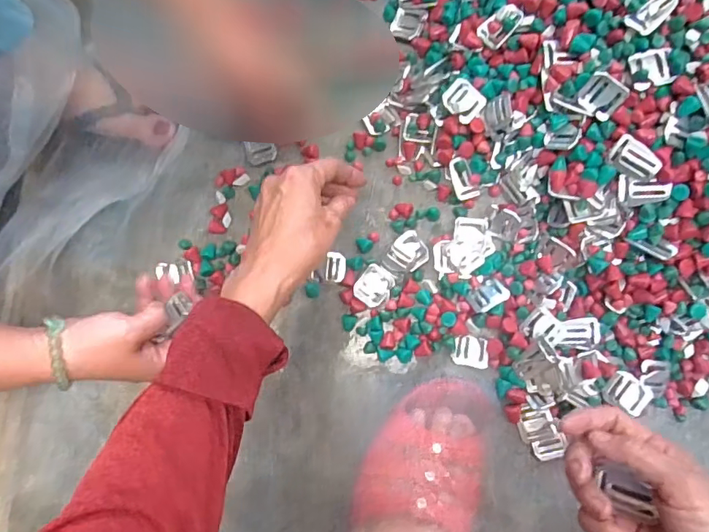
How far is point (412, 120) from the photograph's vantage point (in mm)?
486

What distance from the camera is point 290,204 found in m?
0.355

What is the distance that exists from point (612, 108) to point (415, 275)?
22.0cm

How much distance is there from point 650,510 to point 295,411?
0.958 ft

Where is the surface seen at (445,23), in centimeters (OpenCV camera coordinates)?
(8.9, -23.5, 48.6)

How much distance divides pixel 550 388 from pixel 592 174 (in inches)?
7.45

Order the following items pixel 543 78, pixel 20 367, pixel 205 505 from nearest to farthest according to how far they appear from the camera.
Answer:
pixel 205 505 → pixel 20 367 → pixel 543 78

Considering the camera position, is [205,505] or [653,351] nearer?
[205,505]

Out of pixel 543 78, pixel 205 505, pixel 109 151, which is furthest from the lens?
pixel 109 151

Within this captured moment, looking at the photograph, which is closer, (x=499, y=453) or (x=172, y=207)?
(x=499, y=453)

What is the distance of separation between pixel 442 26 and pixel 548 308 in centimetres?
28.8

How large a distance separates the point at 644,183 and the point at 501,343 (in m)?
0.181

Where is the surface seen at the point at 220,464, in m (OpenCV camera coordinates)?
(-0.077, 0.115, 0.300)

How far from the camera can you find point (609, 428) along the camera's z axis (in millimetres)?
314

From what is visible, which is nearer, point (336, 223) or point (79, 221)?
point (336, 223)

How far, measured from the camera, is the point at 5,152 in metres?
0.412

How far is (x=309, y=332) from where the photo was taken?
1.584ft

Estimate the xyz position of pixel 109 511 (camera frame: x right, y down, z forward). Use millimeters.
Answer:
(-121, 121, 258)

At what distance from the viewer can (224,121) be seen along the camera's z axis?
651 millimetres

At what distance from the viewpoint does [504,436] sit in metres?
0.441

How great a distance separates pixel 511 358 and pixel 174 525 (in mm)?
299

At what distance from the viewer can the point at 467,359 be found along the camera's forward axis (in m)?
0.458

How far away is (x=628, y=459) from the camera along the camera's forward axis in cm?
28.9
